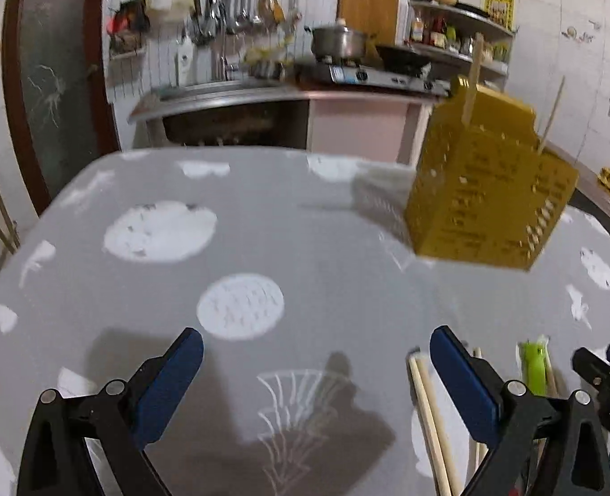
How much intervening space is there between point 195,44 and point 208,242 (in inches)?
49.14

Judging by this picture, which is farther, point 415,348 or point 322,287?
point 322,287

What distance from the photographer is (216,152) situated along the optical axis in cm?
38.3

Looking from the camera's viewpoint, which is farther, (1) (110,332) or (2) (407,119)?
(2) (407,119)

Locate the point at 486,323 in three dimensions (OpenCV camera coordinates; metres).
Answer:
(0.148, 0.062, 0.185)

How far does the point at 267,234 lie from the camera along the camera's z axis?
250 mm

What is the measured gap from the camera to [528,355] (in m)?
0.152

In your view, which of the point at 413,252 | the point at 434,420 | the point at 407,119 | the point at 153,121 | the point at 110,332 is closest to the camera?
the point at 434,420

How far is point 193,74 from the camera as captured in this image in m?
1.052

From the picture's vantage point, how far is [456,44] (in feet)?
4.014

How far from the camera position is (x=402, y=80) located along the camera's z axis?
1.040 metres

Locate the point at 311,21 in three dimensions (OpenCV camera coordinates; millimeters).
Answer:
(21, -1202, 1107)

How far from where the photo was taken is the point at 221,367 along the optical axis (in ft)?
0.502

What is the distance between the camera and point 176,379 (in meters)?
0.083

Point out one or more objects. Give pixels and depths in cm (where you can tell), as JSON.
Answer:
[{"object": "pot", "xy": [342, 43], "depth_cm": 93.6}, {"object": "green-handled utensil", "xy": [535, 366], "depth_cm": 14.1}, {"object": "yellow perforated utensil holder", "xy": [490, 191], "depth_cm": 19.2}, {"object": "sink", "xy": [225, 97], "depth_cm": 74.5}, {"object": "dark door", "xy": [55, 75]}, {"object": "grey table", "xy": [270, 245], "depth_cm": 23.9}]

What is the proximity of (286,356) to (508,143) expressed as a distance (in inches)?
8.87

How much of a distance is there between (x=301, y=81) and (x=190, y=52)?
541 millimetres

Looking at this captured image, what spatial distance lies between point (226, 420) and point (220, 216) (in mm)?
191
